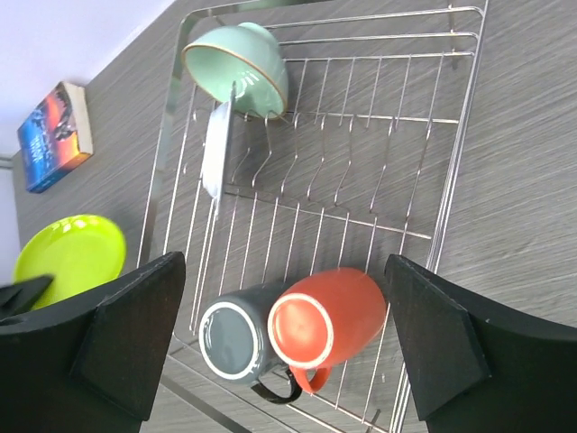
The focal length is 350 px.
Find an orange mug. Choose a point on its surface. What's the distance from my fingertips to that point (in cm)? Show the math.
Where the fingertips would meet: at (283, 258), depth ≈ 14.9 cm
Orange mug: at (325, 319), depth ≈ 26.1 cm
Forward = object depth - fingertip depth = 26.1 - 14.9 = 11.2 cm
Right of the fingertips ≈ 2.9 cm
Down from the fingertips ≈ 5.9 cm
Straight-line distance = sqrt(forward^2 + right^2 + down^2) = sqrt(11.2^2 + 2.9^2 + 5.9^2) = 13.0 cm
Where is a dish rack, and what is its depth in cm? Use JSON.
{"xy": [343, 182], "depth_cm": 39.7}
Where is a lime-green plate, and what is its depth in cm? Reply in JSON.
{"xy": [81, 248], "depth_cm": 51.8}
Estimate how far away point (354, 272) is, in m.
0.338
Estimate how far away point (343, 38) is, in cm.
40.5
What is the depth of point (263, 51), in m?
0.332
